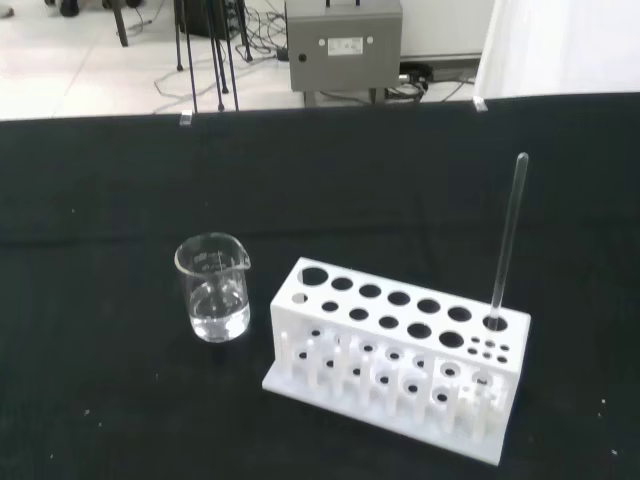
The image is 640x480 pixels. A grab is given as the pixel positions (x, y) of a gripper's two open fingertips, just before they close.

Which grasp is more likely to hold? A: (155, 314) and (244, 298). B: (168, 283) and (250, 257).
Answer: B

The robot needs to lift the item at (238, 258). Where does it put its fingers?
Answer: [[170, 281], [257, 265]]

